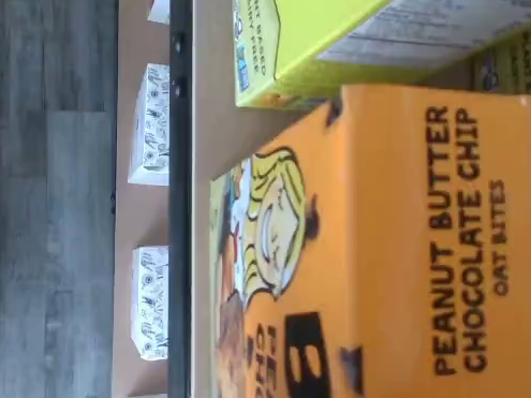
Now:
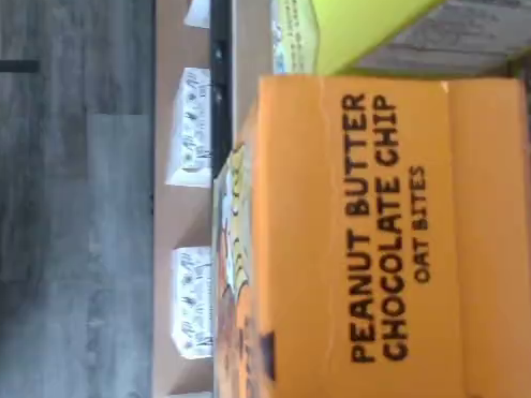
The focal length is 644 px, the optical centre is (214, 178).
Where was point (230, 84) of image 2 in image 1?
[189, 79]
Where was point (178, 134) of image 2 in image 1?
[140, 132]
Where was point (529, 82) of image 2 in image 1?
[492, 78]
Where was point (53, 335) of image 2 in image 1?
[9, 338]
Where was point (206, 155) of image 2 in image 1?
[167, 152]
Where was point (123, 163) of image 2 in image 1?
[84, 162]
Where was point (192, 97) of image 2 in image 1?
[154, 93]
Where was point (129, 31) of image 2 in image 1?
[91, 27]
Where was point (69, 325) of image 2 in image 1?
[25, 328]
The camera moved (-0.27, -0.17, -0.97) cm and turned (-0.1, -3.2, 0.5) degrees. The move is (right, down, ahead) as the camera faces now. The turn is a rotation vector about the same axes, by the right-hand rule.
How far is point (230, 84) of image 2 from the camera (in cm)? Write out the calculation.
In image 1: (189, 79)
Lens distortion: small
With the camera's turn undone = (189, 79) rotated by (0.1, 3.2, -0.5) degrees = (224, 78)
Shift in x = 224 - 230 = -6 px, too small to triangulate
Estimated depth ≈ 28.8 cm
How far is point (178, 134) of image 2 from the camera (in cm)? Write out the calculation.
In image 1: (140, 132)
Lens distortion: small
With the camera's turn undone = (140, 132) rotated by (0.1, 3.2, -0.5) degrees = (176, 132)
Shift in x = 176 - 178 = -2 px, too small to triangulate
Estimated depth ≈ 77.9 cm
